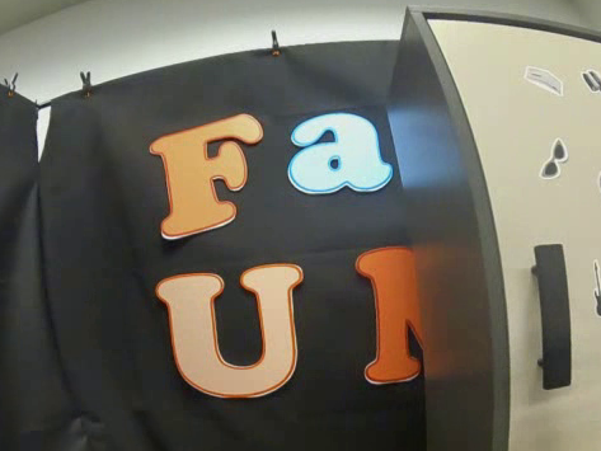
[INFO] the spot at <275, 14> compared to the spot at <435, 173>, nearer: The spot at <435, 173>.
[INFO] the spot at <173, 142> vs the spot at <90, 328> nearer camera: The spot at <90, 328>.
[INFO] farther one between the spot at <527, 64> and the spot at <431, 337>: The spot at <431, 337>.
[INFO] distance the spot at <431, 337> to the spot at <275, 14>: 1135 mm.
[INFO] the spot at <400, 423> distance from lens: 732 mm.
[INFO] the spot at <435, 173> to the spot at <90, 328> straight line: 782 mm.
